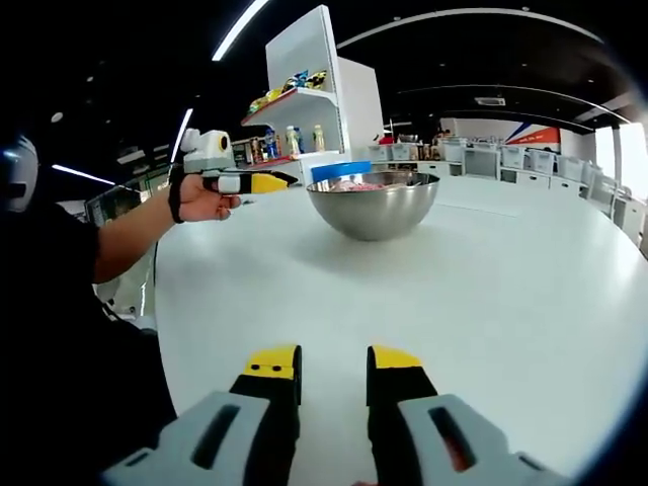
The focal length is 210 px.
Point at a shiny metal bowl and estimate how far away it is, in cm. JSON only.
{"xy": [379, 215], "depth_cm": 24.3}
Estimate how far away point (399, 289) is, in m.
0.205
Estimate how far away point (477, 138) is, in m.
5.379
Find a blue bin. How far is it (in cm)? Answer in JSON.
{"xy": [327, 169], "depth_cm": 97.3}
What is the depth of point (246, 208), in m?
0.768
